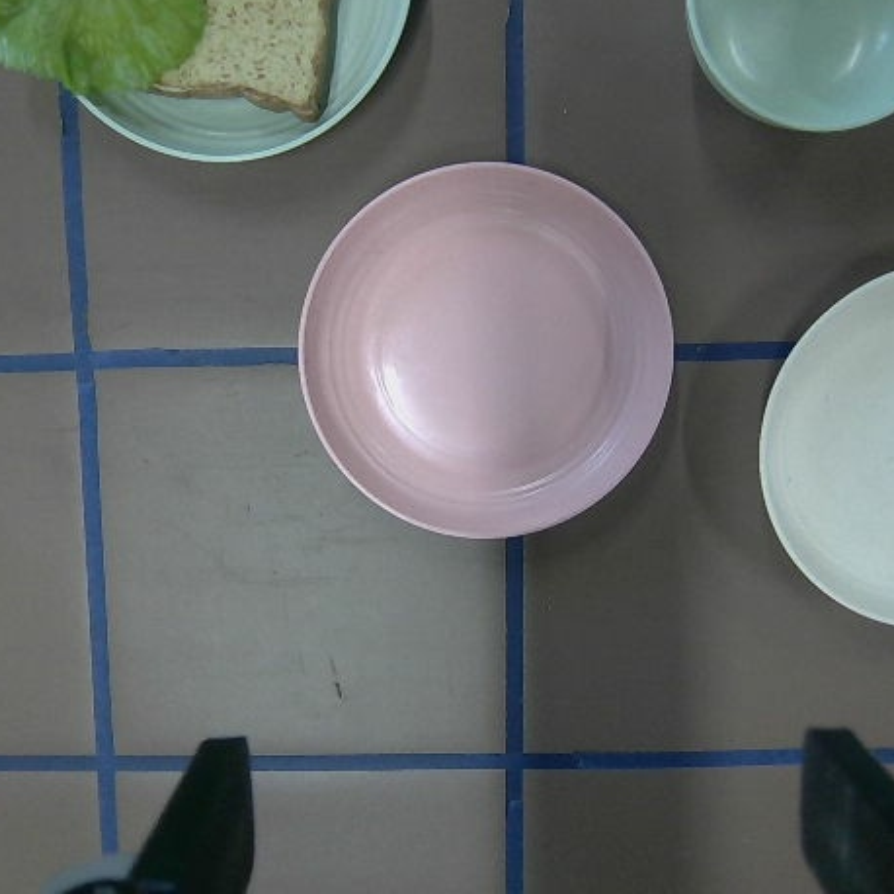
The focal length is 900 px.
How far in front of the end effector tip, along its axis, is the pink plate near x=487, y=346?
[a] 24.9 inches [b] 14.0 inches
[b] 14.0 inches
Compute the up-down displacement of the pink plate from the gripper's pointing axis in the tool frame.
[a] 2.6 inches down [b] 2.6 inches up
[b] 2.6 inches up
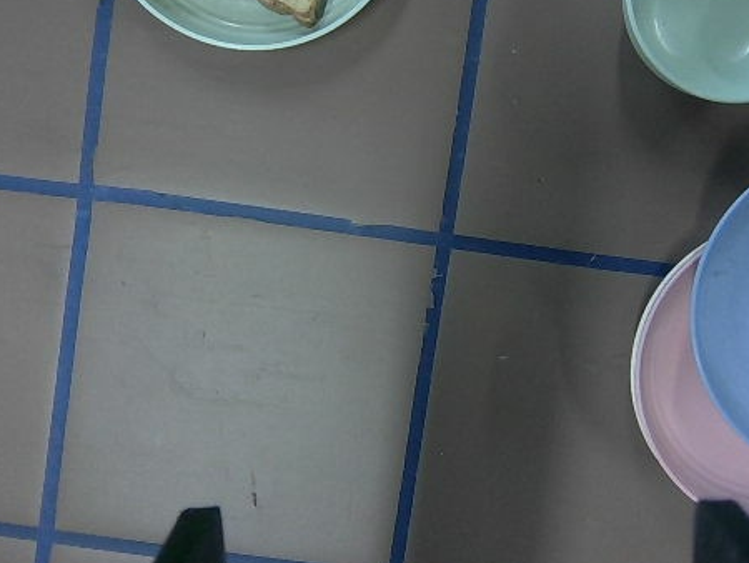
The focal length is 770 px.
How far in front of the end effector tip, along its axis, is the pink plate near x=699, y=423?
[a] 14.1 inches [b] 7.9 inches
[a] 14.1 inches
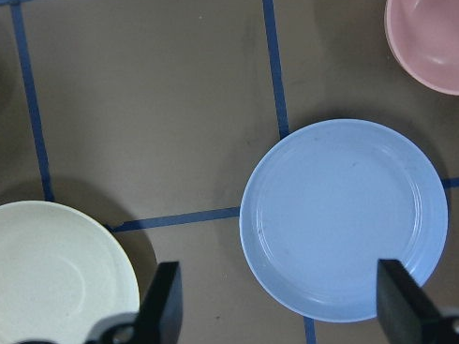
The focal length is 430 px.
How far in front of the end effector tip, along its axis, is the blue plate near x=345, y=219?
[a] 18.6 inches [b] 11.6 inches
[b] 11.6 inches
